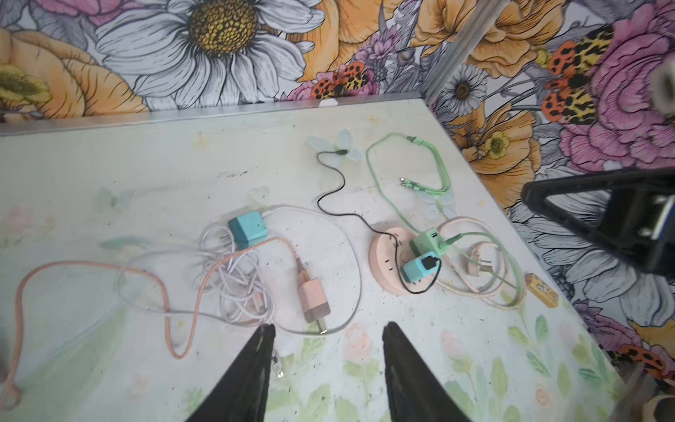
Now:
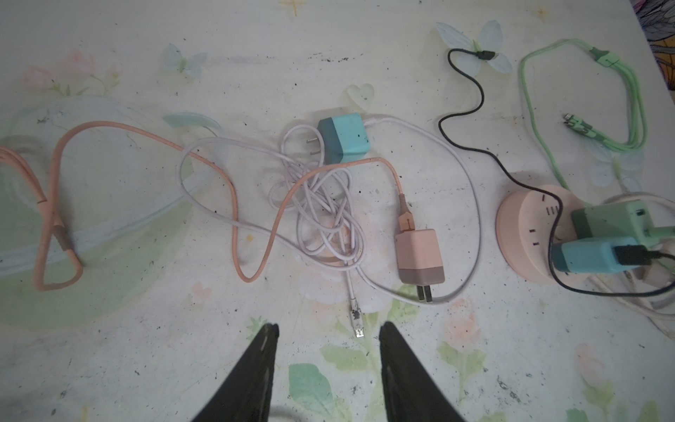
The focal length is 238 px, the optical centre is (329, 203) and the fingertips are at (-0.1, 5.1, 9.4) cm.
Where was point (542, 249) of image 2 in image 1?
[395, 272]
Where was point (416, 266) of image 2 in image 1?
[309, 307]
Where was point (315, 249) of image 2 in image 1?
[235, 316]
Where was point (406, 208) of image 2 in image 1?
[302, 267]
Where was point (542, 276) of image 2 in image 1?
[401, 290]
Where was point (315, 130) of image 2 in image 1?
[226, 228]
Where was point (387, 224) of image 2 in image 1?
[291, 282]
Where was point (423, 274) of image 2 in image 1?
[314, 312]
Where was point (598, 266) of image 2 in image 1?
[419, 274]
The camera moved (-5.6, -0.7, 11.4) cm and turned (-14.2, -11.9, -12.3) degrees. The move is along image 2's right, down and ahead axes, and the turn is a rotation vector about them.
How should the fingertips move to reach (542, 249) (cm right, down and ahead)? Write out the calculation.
Match in image 1: (395, 272)
Lens distortion: small
With the camera's turn undone = (395, 272) rotated by (14.2, 11.9, 12.3) degrees = (436, 232)
Shift in x = 436 - 542 = -106 px
Pixels from centre = 436 - 329 = 107 px
Depth = (focal length × move right - pixels from centre × move ahead) / shift = (238 × (-5.6) - 107 × 11.4) / (-106) = (-1332.8 - 1219.8) / (-106) = -2552.6 / (-106) = 24.1 cm
Right of the camera ≈ 21.8 cm
Down from the camera ≈ 4.4 cm
Offset = (right, down, depth) - fingertips = (21.8, 4.4, 24.1) - (-0.1, 5.1, 9.4) = (21.9, -0.7, 14.7) cm
Is that point where the fingertips would close? no
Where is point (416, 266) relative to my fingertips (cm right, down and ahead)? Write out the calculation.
Match in image 1: (309, 307)
Lens distortion: small
With the camera's turn undone = (309, 307) rotated by (14.2, 11.9, 12.3) degrees = (344, 241)
Shift in x = 344 - 416 = -72 px
Pixels from centre = 344 - 329 = 15 px
Depth = (focal length × move right - pixels from centre × move ahead) / shift = (238 × (-5.6) - 15 × 11.4) / (-72) = (-1332.8 - 171) / (-72) = -1503.8 / (-72) = 20.9 cm
Right of the camera ≈ 7.6 cm
Down from the camera ≈ 5.2 cm
Offset = (right, down, depth) - fingertips = (7.6, 5.2, 20.9) - (-0.1, 5.1, 9.4) = (7.7, 0.1, 11.5) cm
Is that point where the fingertips would close? no
